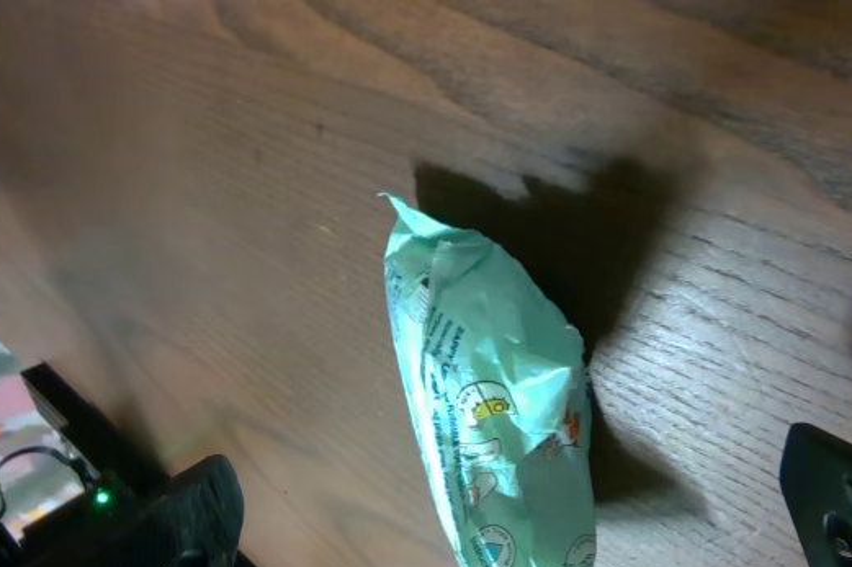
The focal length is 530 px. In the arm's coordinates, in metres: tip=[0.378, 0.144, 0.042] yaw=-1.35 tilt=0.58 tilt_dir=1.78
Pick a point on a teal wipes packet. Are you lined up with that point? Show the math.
Teal wipes packet: pixel (486, 340)
Spot straight below the gripper: (590, 378)
Error right in the picture ≈ -0.020 m
Error up in the picture ≈ 0.013 m
Picture right, in the arm's axes = (cos(yaw), sin(yaw)) = (cos(-1.35), sin(-1.35)) = (0.219, -0.976)
Picture up, in the arm's axes = (-sin(yaw), cos(yaw)) = (0.976, 0.219)
Move = error right × picture right + error up × picture up = -0.020 × (0.219, -0.976) + 0.013 × (0.976, 0.219) = (0.008, 0.022) m
New position = tip + move = (0.378, 0.144) + (0.008, 0.022) = (0.386, 0.166) m
Length of the move = √(0.008² + 0.022²) = 0.023 m
Lined up (within 0.02 m)? 0.023 ≥ 0.02, so no
